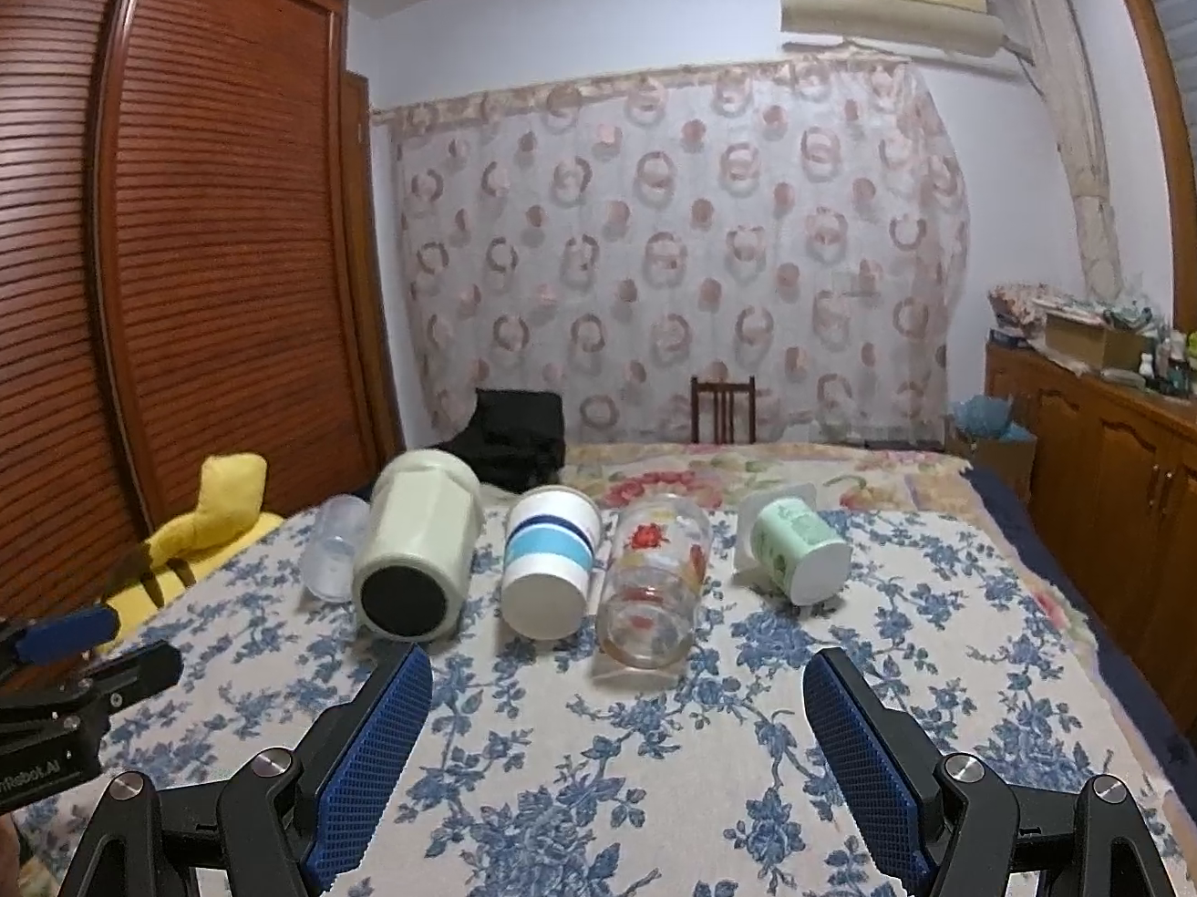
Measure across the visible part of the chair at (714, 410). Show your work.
Physical size ≈ 25.6 cm
Edges: (689, 410), (756, 410)
Apparent size = 756 - 689 = 67 px
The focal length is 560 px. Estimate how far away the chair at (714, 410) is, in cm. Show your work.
Depth = focal length × physical size / apparent size = 560 × 25.6 / 67 = 214.0 cm
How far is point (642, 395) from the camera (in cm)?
214.7
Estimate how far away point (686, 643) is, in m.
0.284
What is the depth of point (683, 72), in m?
1.638
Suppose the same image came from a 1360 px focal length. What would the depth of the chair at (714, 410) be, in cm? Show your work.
Depth = focal length × physical size / apparent size = 1360 × 25.6 / 67 = 519.6 cm
